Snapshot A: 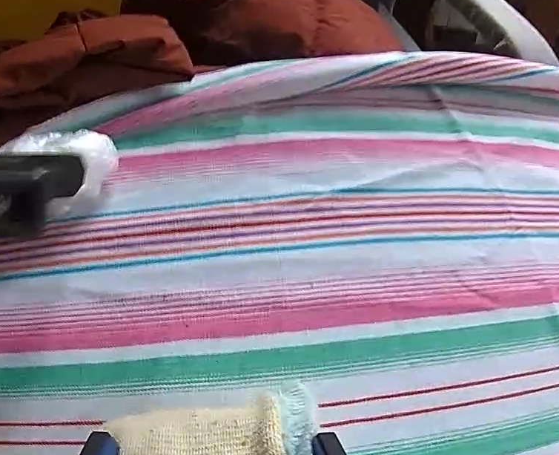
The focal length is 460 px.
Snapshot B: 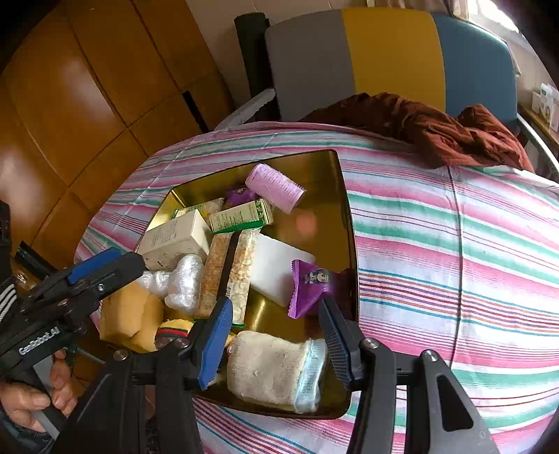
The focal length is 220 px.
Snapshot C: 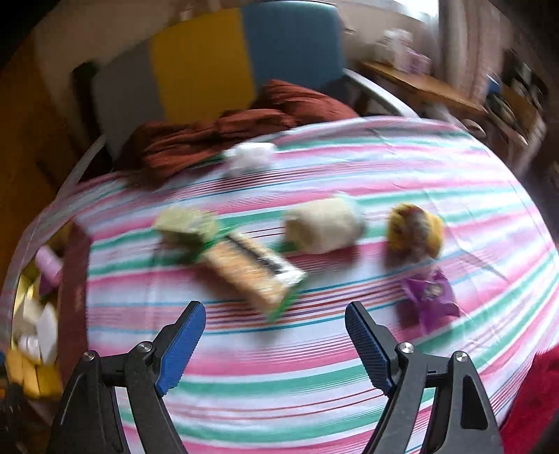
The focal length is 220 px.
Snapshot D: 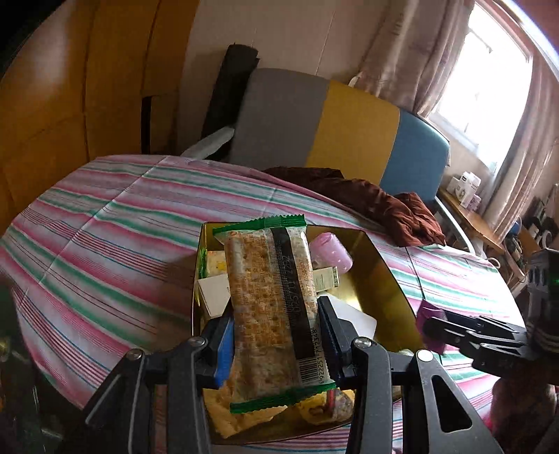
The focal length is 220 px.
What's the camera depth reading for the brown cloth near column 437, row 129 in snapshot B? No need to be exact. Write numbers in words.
Twenty-three centimetres.
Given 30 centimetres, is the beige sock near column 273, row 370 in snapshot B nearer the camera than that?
Yes.
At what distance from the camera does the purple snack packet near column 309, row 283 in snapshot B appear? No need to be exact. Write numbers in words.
Seventeen centimetres.
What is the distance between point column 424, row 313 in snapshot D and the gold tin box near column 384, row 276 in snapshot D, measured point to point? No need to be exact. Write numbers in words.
Fifteen centimetres.
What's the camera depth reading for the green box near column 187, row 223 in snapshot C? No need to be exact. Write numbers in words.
Twenty-one centimetres.
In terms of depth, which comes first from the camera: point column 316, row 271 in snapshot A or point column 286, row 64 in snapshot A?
Point column 316, row 271 in snapshot A.
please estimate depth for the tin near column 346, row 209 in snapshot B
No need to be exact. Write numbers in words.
Nineteen centimetres.
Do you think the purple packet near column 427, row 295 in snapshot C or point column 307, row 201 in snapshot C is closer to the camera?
The purple packet near column 427, row 295 in snapshot C.
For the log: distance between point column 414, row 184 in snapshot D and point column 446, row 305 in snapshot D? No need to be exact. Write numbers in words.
Eighty-one centimetres.
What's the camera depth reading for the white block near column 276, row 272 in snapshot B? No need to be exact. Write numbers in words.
Twenty centimetres.
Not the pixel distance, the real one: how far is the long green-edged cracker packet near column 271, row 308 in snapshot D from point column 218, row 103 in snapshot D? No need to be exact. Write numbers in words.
One hundred thirteen centimetres.
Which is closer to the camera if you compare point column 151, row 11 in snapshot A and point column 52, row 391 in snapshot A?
Point column 52, row 391 in snapshot A.
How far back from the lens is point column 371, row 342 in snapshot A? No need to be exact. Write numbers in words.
Eighteen centimetres.
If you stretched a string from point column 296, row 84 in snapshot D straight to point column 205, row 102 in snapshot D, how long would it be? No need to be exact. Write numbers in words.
Sixty-one centimetres.
